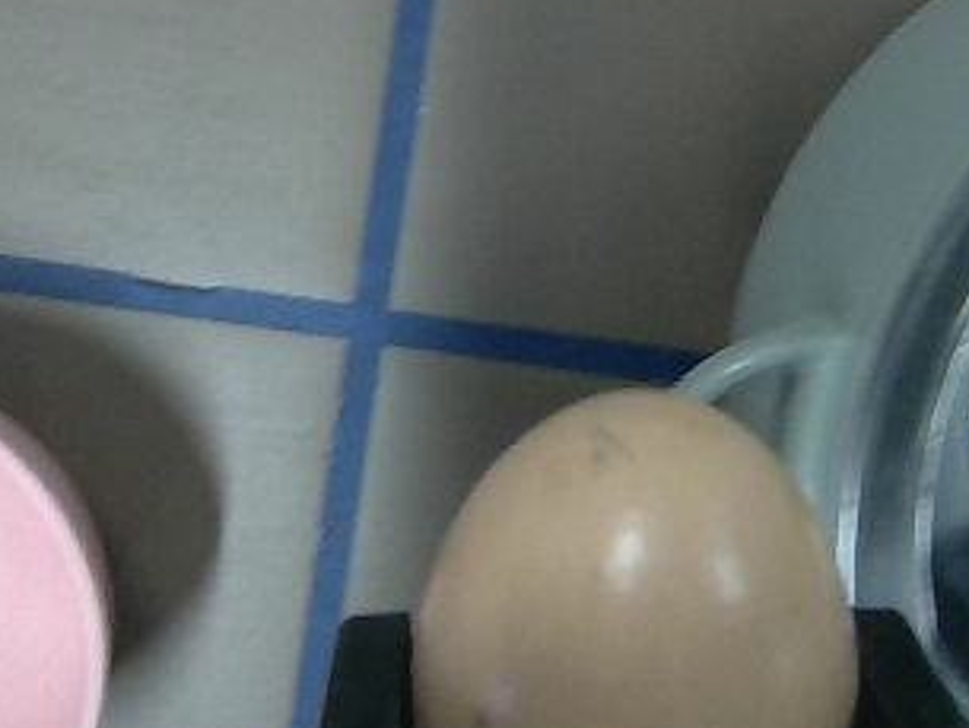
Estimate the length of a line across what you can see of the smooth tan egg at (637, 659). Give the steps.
True size ~ 4.1 cm
Edge pixels: (414, 659), (856, 659)
Apparent size = 856 - 414 = 442 px
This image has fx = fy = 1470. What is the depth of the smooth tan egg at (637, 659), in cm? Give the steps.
Distance = focal length * true size / apparent size = 1470 * 4.1 / 442 = 13.6 cm
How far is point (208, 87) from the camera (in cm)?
38.5
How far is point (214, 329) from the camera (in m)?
0.39
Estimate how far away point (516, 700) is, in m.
0.13
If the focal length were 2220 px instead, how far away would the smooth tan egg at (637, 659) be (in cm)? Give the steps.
Distance = focal length * true size / apparent size = 2220 * 4.1 / 442 = 20.6 cm
